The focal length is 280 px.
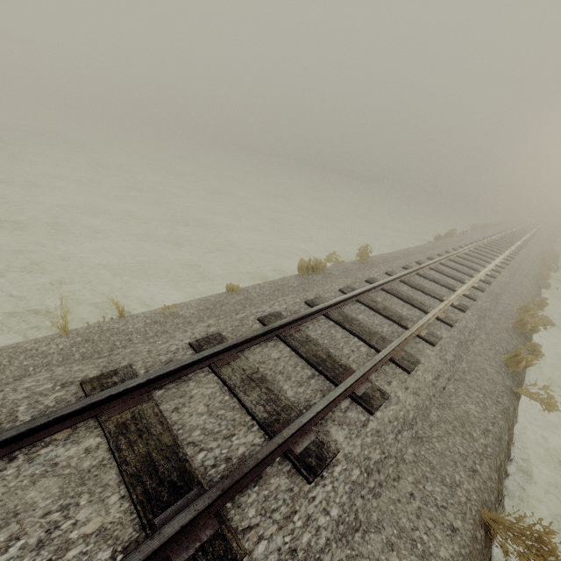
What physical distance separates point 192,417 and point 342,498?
184 centimetres

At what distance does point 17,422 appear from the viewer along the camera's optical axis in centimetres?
283

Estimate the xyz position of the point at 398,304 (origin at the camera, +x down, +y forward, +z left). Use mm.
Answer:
(635, 7395, -3108)

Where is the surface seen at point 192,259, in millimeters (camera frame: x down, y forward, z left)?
(-729, 9922, 3116)

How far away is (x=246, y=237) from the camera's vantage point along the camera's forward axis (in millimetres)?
13391

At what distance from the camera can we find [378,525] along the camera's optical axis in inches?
113

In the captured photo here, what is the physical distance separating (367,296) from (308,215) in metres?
14.7

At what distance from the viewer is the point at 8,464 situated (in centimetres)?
251

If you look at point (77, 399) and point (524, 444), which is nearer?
point (77, 399)

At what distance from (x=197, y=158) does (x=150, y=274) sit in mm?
29815

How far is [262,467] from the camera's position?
2.90 meters

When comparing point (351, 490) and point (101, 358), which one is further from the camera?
point (101, 358)

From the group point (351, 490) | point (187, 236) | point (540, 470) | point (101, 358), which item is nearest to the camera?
point (351, 490)

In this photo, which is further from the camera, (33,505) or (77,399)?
(77,399)

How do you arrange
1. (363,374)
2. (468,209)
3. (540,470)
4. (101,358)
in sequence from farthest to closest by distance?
(468,209)
(540,470)
(363,374)
(101,358)

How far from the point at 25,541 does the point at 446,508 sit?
4.01 metres

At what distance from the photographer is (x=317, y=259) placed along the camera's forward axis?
8523 mm

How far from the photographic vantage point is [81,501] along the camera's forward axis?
2.39 metres

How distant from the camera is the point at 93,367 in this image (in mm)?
3609
